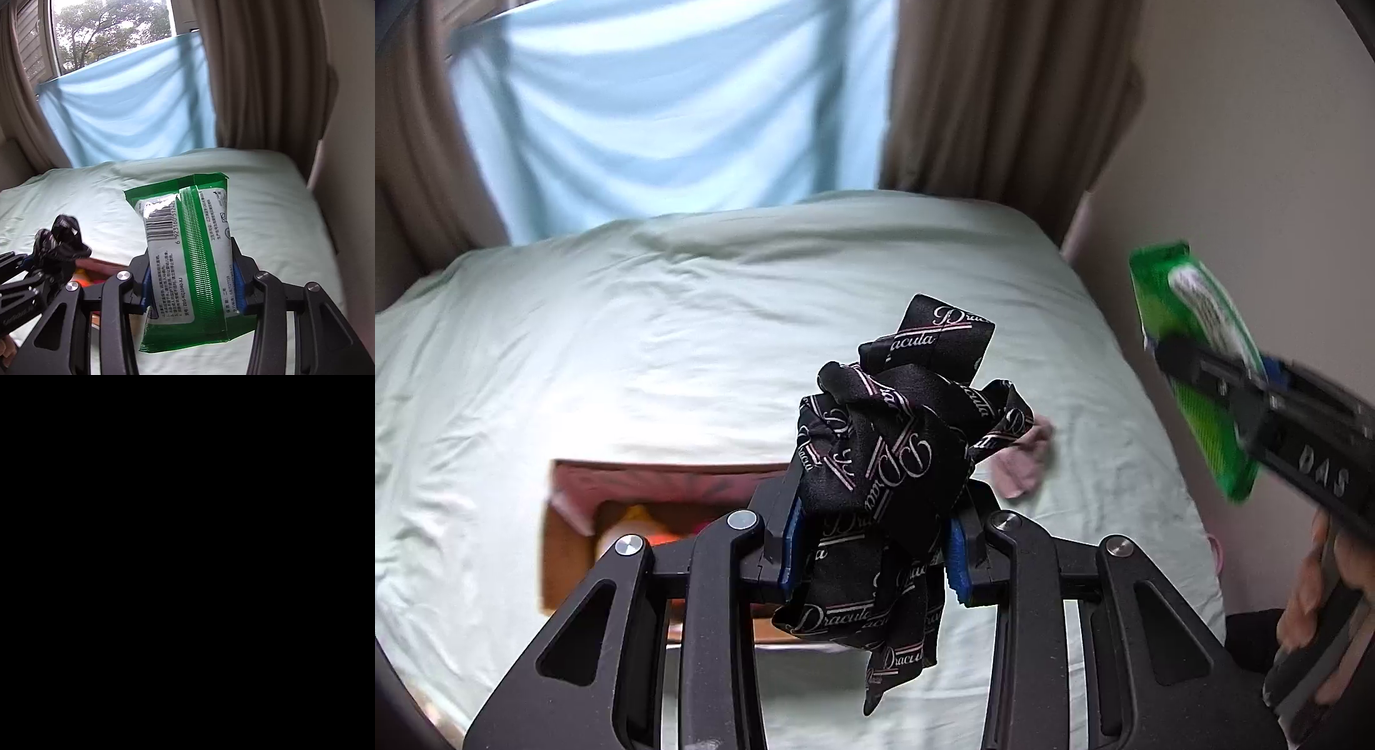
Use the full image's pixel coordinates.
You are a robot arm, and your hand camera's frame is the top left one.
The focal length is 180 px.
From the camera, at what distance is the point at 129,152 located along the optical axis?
1.152 m

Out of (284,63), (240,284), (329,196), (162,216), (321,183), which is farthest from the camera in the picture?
(321,183)

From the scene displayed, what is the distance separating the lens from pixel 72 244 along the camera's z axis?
0.149 m

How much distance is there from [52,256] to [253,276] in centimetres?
17.6

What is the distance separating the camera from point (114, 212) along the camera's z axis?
0.656 meters

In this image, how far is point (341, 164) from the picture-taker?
1.676ft

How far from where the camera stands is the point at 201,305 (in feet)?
0.251

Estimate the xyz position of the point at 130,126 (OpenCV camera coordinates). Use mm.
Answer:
(-358, -383, 1029)

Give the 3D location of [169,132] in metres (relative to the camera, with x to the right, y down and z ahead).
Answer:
(-0.113, -0.331, 1.036)

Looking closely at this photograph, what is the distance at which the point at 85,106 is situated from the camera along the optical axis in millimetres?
944

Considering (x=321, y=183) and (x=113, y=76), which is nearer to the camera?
(x=321, y=183)

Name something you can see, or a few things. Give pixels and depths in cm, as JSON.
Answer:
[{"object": "green pack", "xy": [188, 245], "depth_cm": 9.5}]

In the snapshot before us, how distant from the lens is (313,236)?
0.426 m

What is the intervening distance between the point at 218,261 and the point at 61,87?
1377 mm

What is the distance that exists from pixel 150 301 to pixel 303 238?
519 millimetres

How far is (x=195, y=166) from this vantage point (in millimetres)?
730

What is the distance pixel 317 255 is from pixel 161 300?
19.75 inches

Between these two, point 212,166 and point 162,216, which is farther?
point 212,166
